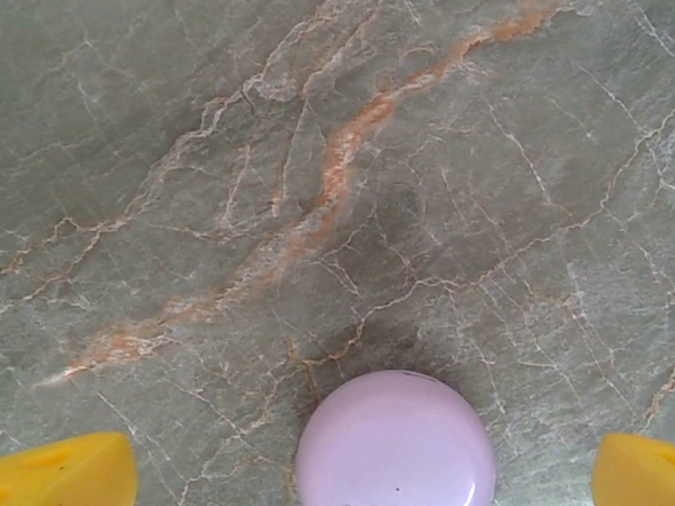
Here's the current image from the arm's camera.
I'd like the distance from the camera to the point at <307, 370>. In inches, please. 5.6 in
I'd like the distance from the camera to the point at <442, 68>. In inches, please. 5.4 in
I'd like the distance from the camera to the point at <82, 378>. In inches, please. 5.7 in
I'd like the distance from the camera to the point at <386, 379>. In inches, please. 5.0 in
